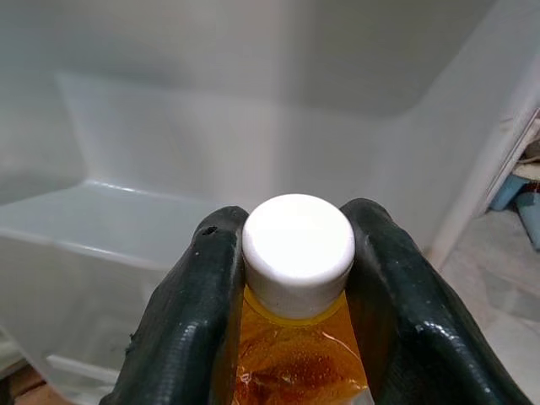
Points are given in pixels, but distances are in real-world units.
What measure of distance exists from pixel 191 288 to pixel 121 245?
8.42 inches

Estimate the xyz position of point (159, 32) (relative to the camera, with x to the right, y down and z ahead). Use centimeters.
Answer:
(-6.7, -10.1, 20.7)

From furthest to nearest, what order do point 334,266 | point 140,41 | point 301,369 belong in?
point 140,41, point 301,369, point 334,266

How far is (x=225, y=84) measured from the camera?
8.63 inches

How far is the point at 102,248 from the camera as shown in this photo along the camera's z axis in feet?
0.821

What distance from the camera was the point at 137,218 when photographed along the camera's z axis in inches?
10.61

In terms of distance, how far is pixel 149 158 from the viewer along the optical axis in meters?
0.271

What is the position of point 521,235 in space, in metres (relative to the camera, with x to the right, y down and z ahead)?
(0.900, 0.134, 1.219)

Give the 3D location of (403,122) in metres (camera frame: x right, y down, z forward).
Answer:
(0.078, -0.044, 0.199)

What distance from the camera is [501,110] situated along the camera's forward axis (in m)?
0.113

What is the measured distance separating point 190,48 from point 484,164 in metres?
0.174

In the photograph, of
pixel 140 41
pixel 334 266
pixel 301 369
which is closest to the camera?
pixel 334 266

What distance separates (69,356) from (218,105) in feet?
1.349

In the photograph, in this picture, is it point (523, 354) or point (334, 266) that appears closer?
point (334, 266)

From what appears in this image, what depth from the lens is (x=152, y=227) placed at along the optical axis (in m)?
0.264

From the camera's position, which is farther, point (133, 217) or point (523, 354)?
point (523, 354)

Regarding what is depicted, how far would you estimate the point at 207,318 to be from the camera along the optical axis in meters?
0.057

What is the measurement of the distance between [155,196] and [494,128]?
0.797 ft

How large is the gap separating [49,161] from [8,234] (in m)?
0.069

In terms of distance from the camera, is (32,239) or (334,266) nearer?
(334,266)

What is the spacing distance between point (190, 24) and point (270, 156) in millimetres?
97

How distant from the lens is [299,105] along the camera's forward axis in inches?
8.50

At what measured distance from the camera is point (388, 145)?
21.3 centimetres
